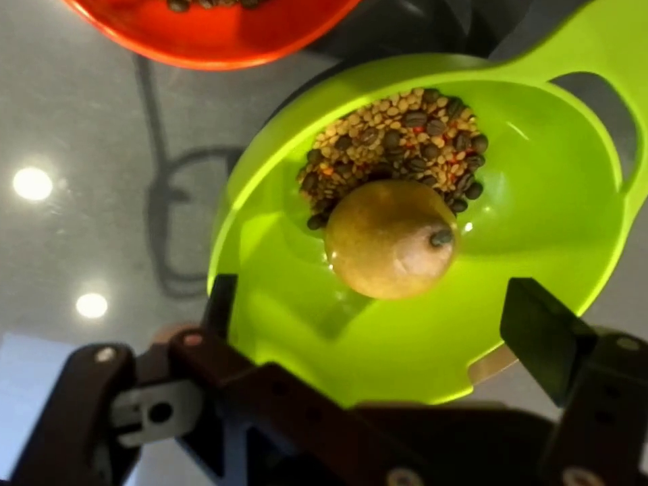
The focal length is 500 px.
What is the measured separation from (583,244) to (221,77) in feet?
0.637

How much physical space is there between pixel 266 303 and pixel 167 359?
0.171m

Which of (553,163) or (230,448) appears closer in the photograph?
(230,448)

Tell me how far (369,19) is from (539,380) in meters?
0.178

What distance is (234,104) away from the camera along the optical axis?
24.9cm

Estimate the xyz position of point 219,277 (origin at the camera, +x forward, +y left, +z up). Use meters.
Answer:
(0.147, 0.032, -0.011)

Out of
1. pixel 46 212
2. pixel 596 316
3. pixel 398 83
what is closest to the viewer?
pixel 398 83

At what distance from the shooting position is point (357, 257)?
0.769 feet

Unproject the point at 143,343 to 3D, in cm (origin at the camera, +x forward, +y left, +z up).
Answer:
(33.1, 12.4, -6.9)

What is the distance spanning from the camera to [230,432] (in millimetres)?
94

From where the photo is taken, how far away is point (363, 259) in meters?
0.232

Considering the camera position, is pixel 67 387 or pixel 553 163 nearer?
pixel 67 387

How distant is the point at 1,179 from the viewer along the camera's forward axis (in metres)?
0.248

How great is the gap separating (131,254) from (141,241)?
0.036 ft

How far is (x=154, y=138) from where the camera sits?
0.251 metres

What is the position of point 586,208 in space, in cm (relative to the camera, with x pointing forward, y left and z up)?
(24.4, -12.2, 1.6)

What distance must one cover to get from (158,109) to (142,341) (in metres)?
0.166

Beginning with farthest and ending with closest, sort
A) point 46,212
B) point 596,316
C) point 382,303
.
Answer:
point 596,316, point 382,303, point 46,212

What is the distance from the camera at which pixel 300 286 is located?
29.7cm

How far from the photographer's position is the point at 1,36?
0.212 metres

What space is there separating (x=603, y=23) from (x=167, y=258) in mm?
239

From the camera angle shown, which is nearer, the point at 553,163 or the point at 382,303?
the point at 553,163

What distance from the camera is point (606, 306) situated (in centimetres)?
40.7
